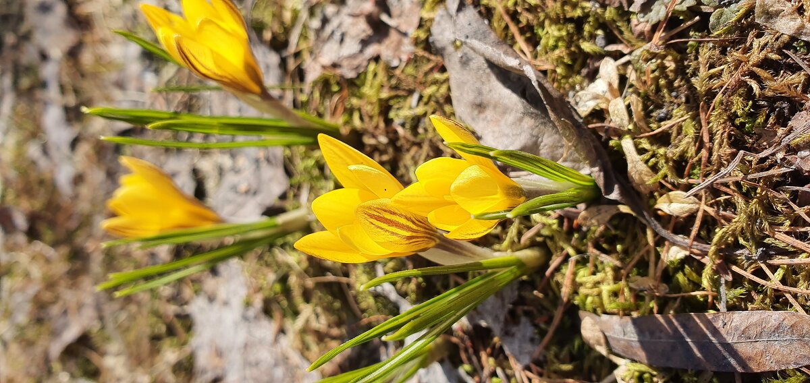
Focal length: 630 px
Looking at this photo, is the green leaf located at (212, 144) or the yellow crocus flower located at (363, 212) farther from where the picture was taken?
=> The green leaf.
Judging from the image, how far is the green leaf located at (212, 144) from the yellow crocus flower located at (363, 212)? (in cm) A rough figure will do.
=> 8 centimetres.
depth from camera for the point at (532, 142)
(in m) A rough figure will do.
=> 0.16 metres.
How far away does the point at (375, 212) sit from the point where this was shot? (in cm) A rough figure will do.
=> 12 centimetres.
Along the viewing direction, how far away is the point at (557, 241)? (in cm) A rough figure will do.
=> 17 centimetres.
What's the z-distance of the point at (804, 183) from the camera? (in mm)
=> 132 millimetres.
